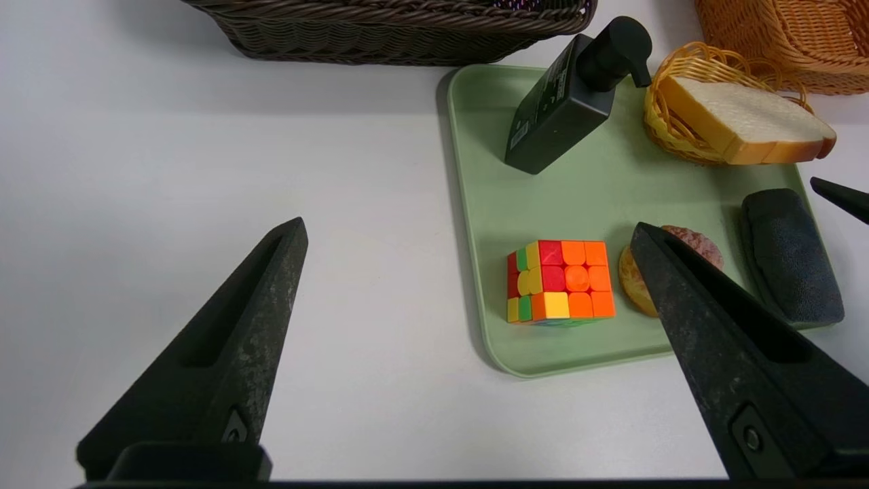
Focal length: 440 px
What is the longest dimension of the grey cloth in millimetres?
124 millimetres
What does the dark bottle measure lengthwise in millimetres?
133 millimetres
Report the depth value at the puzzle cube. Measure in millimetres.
298 millimetres
